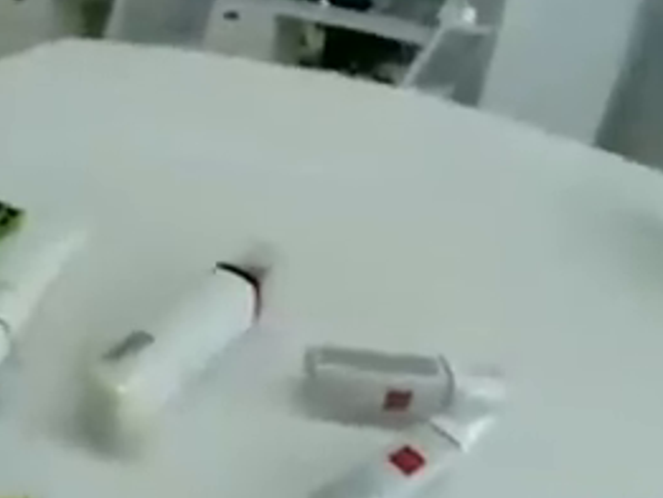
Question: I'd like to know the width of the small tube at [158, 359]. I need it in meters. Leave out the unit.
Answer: 0.037

